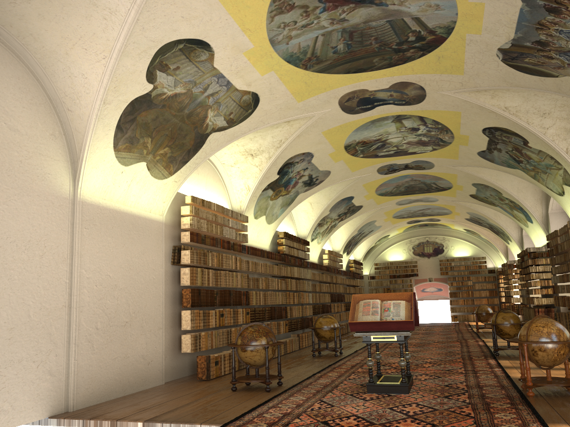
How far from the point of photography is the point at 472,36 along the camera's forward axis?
33.6 feet

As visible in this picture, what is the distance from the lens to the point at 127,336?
10912mm

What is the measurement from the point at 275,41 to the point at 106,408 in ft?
26.5

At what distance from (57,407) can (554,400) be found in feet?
29.0

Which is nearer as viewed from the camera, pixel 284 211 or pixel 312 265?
pixel 284 211

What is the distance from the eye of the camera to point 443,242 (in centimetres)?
3922

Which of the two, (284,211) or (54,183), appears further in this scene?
(284,211)

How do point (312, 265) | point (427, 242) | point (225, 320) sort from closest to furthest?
point (225, 320), point (312, 265), point (427, 242)

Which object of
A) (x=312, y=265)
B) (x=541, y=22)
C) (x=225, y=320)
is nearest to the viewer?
(x=541, y=22)

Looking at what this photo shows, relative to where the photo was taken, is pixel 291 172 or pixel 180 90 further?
pixel 291 172

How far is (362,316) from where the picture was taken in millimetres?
9804

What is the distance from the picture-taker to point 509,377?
35.9 ft

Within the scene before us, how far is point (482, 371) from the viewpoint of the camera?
1198 cm

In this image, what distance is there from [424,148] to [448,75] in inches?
257

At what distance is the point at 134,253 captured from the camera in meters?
11.4

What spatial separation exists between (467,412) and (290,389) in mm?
3905

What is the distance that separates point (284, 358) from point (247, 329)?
6.37 m

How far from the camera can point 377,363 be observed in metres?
10.9

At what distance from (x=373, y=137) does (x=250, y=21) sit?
8574 mm

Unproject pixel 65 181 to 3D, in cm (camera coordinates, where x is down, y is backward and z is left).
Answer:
(-82, -964, 429)

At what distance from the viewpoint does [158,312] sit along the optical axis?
1218cm

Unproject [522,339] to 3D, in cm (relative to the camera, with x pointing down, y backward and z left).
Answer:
(219, -925, -445)

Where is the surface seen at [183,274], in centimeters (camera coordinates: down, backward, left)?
(133, -1289, 264)
